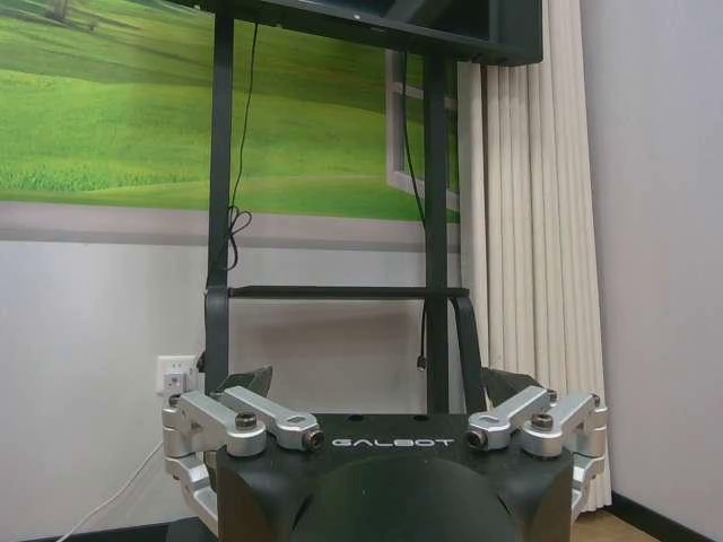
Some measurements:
Tell me how far into the scene point (589, 378) sits, measured from the camera. Answer in inches. 45 in
Tell me the distance from the viewpoint to point (218, 271). Answer in inches. 36 in
Given 90 in, is point (294, 388) nearer the camera than that? Answer yes or no. Yes
